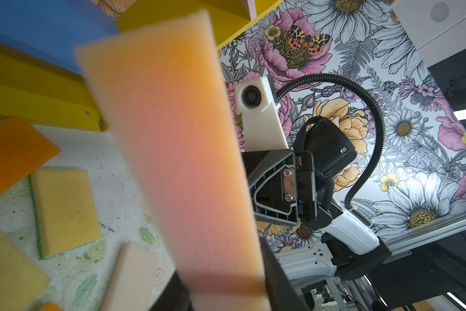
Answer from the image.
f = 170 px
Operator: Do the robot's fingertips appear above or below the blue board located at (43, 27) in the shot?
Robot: Below
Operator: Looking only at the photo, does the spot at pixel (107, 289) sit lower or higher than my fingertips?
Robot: Lower
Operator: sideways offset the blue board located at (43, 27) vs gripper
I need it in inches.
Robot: Left 9.2 inches
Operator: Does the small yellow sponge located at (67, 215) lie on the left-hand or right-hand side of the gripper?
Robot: Left
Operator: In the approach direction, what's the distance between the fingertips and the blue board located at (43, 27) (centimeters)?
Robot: 20.5 centimeters
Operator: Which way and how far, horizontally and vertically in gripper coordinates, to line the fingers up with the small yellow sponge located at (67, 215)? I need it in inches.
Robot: Left 9.4 inches, down 4.4 inches
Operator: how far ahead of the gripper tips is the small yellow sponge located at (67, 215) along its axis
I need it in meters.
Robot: 0.133 meters
